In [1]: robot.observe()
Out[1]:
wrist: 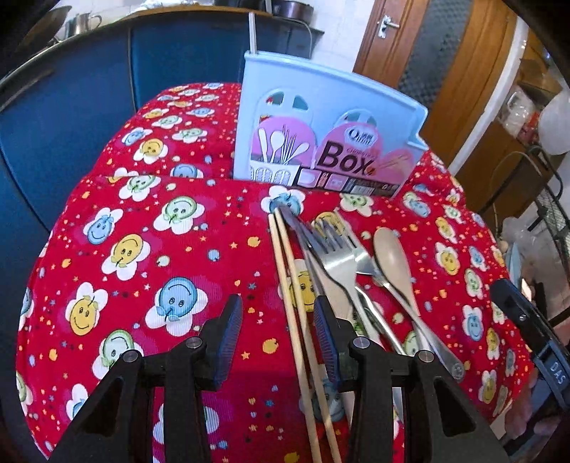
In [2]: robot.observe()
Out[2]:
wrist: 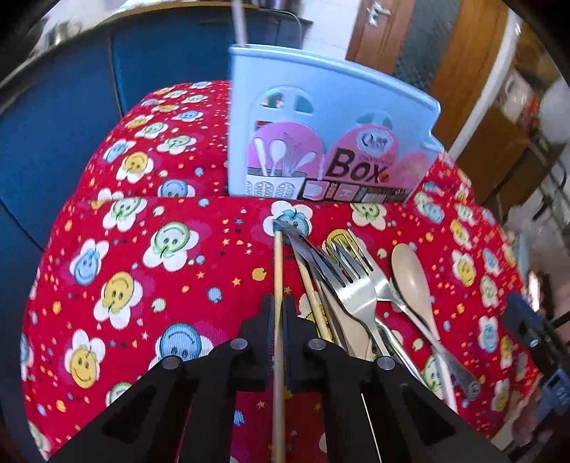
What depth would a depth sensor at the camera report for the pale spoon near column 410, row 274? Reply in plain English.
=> It's about 14.2 cm away.
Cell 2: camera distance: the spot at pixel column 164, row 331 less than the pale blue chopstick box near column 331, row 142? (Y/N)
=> Y
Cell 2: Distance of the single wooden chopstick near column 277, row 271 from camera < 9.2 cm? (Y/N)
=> N
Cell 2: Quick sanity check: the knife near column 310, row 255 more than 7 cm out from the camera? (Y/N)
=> Y
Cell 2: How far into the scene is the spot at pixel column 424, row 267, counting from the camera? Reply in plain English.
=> Around 15.5 cm.
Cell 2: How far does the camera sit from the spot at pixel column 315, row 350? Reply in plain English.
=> Depth: 7.5 cm.
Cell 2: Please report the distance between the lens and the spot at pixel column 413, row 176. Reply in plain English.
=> I'd estimate 17.2 cm.
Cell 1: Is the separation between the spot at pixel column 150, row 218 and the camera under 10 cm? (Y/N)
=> N
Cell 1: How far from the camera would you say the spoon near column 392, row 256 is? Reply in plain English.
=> Depth: 16.3 cm.
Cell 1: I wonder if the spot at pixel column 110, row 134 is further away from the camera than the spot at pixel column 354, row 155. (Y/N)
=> Y
